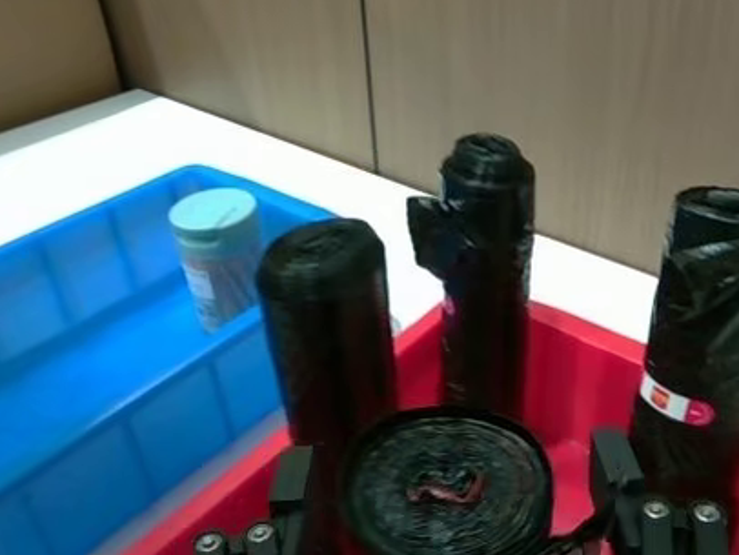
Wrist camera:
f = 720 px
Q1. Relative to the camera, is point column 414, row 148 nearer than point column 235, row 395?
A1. no

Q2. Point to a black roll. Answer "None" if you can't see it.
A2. column 445, row 501

